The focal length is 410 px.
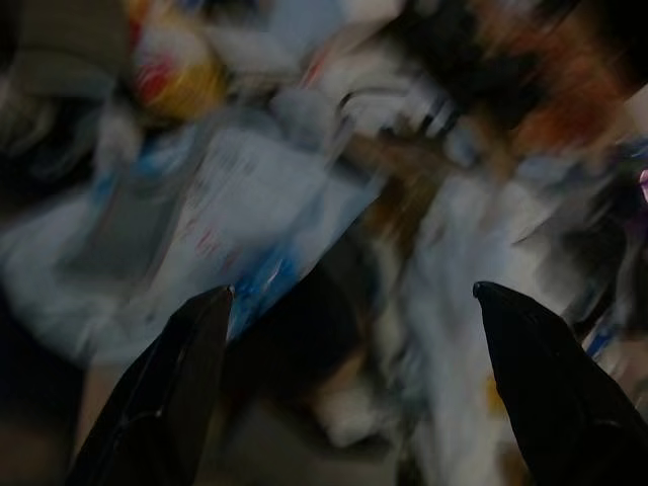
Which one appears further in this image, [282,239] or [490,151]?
[490,151]

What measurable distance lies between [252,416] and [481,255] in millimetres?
132

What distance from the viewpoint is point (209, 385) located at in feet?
0.292

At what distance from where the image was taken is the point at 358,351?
20.1 cm

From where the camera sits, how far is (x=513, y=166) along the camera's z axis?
0.389m

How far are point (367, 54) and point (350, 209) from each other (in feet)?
0.650

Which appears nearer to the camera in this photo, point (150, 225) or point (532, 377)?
point (532, 377)

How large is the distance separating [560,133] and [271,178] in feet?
1.013

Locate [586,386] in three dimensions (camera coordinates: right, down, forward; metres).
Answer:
(0.045, 0.026, 0.070)

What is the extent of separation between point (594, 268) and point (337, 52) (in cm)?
27.0

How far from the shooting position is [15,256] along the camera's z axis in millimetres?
213

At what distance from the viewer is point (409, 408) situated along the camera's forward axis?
0.202m

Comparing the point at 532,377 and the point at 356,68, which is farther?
the point at 356,68

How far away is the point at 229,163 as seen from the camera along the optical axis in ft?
0.833

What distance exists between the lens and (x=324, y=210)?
229 mm

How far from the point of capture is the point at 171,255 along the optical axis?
222mm

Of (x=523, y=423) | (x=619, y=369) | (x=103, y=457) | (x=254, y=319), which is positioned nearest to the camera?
(x=103, y=457)

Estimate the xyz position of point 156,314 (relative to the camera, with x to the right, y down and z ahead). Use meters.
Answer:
(-0.081, 0.037, 0.198)

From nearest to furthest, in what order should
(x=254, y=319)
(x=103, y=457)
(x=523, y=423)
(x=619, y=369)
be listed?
(x=103, y=457), (x=523, y=423), (x=254, y=319), (x=619, y=369)

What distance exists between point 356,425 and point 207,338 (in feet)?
0.420

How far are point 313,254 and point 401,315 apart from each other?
64 millimetres

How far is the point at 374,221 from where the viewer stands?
24.6cm

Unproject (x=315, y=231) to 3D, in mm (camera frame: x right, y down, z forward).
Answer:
(-5, -3, 219)
